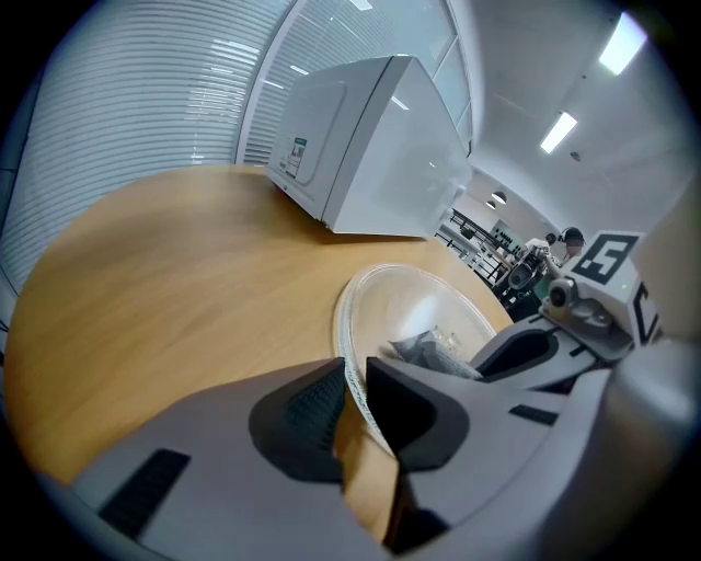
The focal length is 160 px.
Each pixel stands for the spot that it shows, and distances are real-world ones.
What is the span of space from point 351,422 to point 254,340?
90mm

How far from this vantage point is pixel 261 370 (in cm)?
9.0

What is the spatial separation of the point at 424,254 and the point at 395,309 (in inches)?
10.69

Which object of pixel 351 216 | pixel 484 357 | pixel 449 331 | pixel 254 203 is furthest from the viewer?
pixel 254 203

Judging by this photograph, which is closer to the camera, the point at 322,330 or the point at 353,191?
the point at 322,330

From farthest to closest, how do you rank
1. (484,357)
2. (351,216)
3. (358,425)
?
(351,216)
(484,357)
(358,425)

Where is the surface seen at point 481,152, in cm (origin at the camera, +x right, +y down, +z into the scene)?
(295.7, -291.7, 263.9)

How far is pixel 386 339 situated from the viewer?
0.15 m

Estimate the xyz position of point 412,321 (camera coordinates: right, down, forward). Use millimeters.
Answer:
(68, 47, 178)

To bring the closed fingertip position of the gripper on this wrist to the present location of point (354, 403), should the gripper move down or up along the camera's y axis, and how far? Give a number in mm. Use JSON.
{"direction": "down", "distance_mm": 37}

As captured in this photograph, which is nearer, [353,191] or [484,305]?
[353,191]

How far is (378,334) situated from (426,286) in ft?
0.40

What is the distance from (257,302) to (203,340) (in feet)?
0.17

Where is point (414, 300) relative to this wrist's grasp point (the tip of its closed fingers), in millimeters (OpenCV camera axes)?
(73, -26, 97)

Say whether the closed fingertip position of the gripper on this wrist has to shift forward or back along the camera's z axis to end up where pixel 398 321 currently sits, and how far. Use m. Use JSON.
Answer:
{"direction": "forward", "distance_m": 0.060}

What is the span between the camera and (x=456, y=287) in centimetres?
32.1

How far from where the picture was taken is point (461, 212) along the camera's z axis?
4.11 metres

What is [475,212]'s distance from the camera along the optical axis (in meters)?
3.89

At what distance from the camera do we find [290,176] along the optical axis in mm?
260

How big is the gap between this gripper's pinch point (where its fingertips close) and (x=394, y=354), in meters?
0.05

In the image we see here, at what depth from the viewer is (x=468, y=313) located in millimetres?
206

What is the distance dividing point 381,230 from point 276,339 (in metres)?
0.26

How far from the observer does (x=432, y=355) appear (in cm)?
10.8

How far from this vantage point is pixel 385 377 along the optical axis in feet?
0.27

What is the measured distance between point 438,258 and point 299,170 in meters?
0.41

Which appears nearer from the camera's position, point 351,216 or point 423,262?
point 351,216

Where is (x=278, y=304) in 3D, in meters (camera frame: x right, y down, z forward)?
(-0.063, 0.021, 0.134)
